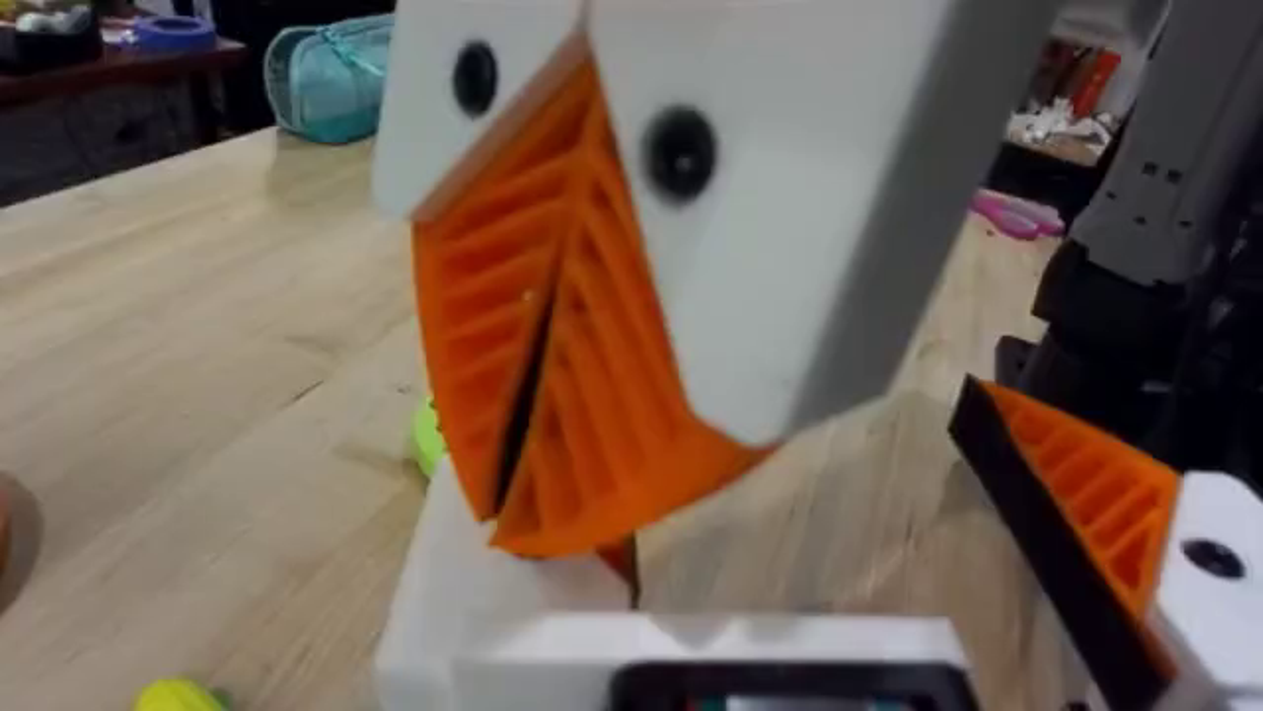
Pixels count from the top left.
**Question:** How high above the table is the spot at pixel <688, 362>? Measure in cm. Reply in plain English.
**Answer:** It's 22.8 centimeters up.

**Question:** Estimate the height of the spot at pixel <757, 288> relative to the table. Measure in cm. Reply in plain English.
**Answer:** It's 23.8 centimeters up.

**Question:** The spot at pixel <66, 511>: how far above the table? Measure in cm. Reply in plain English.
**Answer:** Its height is 0.0 centimeters.

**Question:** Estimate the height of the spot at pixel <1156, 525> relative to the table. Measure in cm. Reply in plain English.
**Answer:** Its height is 17.9 centimeters.

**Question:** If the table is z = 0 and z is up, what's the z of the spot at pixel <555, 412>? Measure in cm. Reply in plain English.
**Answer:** It's 20.6 centimeters up.

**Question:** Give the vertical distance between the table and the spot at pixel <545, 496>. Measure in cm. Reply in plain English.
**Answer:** It's 19.5 centimeters up.

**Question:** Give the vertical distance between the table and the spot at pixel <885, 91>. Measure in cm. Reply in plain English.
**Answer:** It's 25.7 centimeters up.

